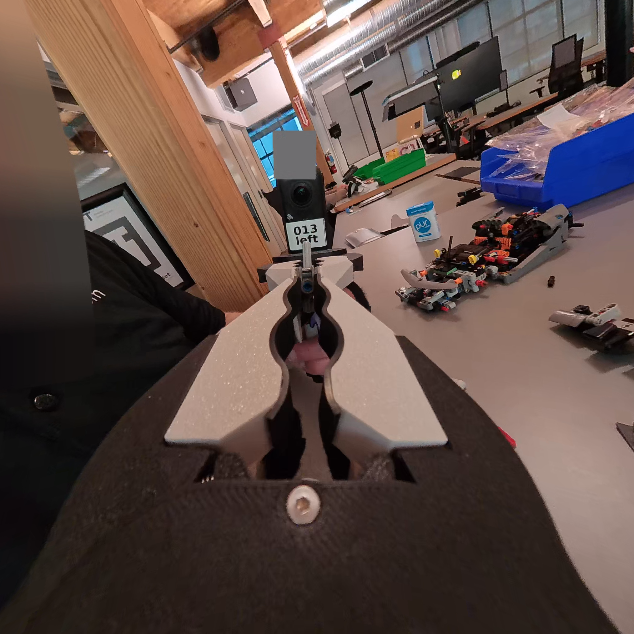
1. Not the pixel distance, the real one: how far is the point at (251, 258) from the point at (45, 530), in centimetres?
61
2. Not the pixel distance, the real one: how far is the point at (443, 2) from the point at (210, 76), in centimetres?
402
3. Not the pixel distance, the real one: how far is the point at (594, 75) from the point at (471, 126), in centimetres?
291
